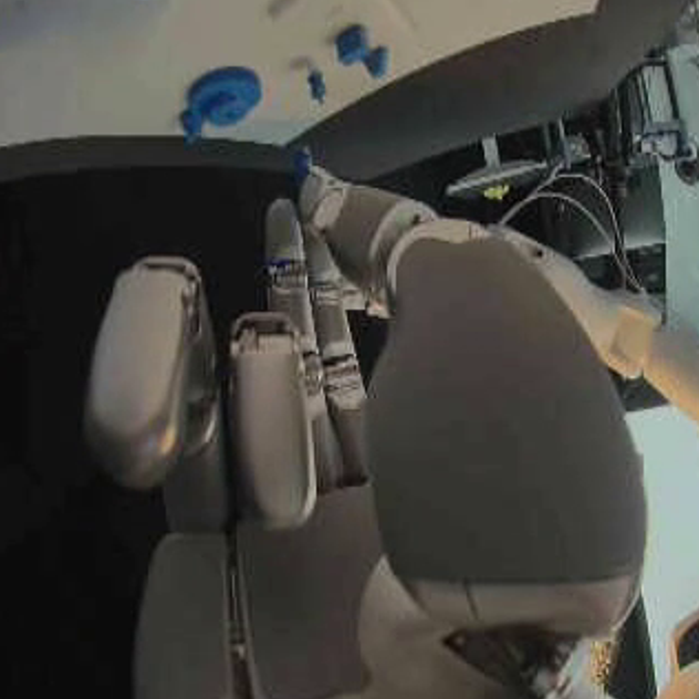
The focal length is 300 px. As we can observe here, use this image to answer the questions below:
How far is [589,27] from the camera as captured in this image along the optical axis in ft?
0.52

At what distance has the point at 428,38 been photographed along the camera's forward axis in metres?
0.19

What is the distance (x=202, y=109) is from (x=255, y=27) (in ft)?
0.27

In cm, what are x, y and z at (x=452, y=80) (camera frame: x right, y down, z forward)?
(11.9, -25.9, 28.2)

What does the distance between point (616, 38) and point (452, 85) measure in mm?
213

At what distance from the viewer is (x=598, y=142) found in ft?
1.42

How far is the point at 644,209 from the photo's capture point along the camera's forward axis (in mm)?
880

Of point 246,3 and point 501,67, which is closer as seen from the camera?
point 246,3

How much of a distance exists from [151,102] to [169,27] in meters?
0.08

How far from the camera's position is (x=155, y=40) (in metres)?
0.12

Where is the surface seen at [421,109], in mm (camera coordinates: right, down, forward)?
(98, -275, 358)

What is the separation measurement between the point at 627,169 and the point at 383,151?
532 millimetres

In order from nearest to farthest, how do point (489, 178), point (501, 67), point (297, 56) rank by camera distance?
1. point (297, 56)
2. point (501, 67)
3. point (489, 178)

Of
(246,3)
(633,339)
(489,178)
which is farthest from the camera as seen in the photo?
(489,178)

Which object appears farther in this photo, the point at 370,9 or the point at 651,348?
the point at 651,348

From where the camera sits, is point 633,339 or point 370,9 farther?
point 633,339

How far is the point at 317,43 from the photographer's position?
174mm

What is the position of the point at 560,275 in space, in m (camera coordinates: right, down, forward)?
(0.287, -0.076, 0.333)

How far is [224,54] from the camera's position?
16.0cm

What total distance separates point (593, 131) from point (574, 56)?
360mm

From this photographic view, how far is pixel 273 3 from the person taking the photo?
0.13 m

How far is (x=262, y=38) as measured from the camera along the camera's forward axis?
0.516 ft

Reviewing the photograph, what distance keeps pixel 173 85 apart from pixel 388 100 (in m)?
0.25
